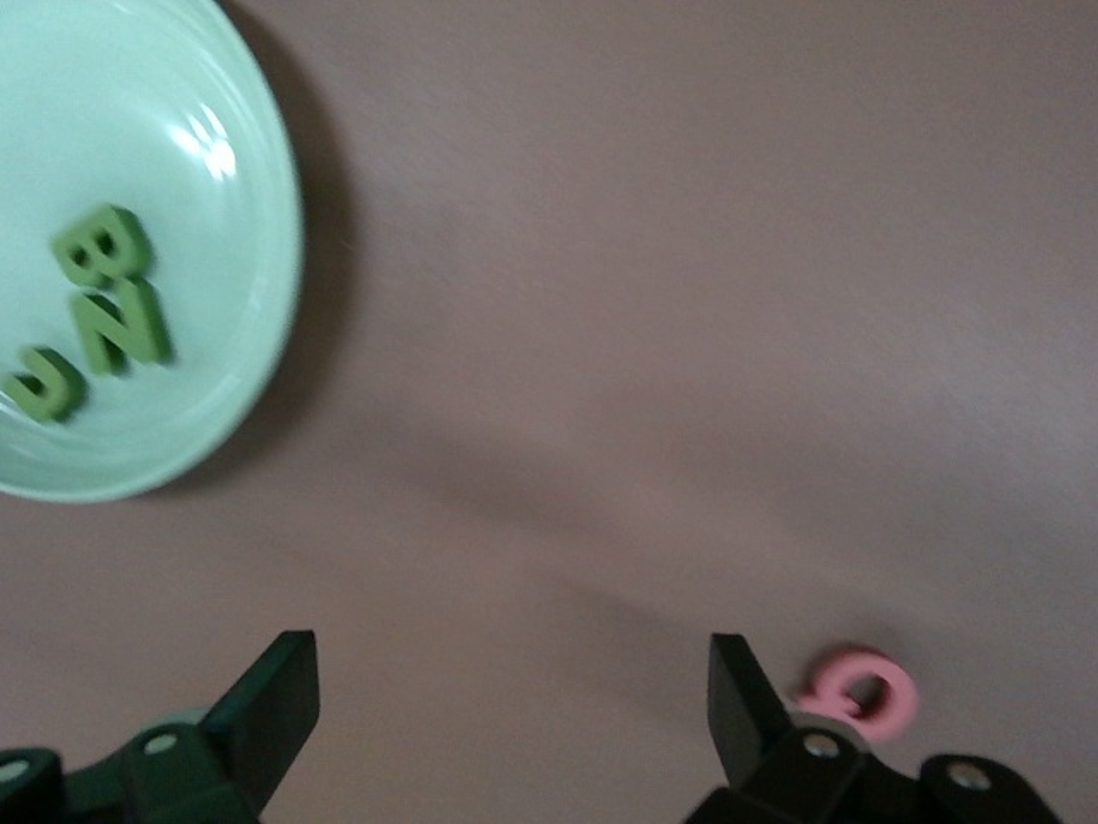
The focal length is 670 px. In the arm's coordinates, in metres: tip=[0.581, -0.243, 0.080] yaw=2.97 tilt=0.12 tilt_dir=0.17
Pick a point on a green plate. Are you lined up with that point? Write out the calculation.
Green plate: pixel (139, 107)
Where the gripper would land: (554, 554)
Gap right in the picture: about -0.146 m
Gap up in the picture: about 0.167 m
Picture right, in the arm's axes = (cos(yaw), sin(yaw)) = (cos(2.97), sin(2.97)) = (-0.985, 0.171)
Picture up, in the arm's axes = (-sin(yaw), cos(yaw)) = (-0.171, -0.985)
Move = gap right * picture right + gap up * picture up = -0.146 * (-0.985, 0.171) + 0.167 * (-0.171, -0.985) = (0.115, -0.189) m
New position = tip + move = (0.581, -0.243) + (0.115, -0.189) = (0.696, -0.432) m
Length of the move = sqrt(0.115^2 + (-0.189)^2) = 0.221 m
Lined up (within 0.02 m)? 0.221 >= 0.02, so no
